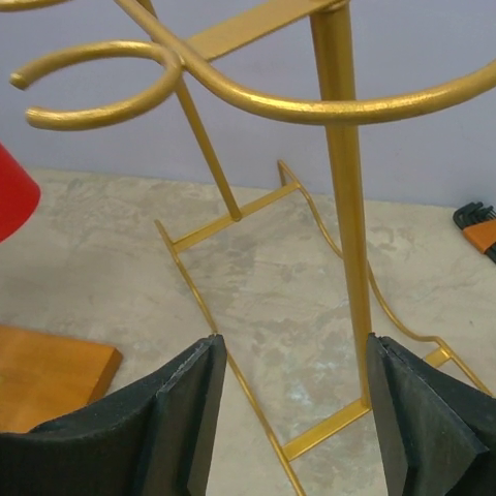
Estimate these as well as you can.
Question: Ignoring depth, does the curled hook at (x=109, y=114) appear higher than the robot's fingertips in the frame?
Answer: yes

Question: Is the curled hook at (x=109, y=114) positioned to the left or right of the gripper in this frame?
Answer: left

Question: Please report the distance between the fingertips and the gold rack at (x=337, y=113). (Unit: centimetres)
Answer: approx. 8.6cm

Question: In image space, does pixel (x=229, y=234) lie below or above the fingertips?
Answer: above

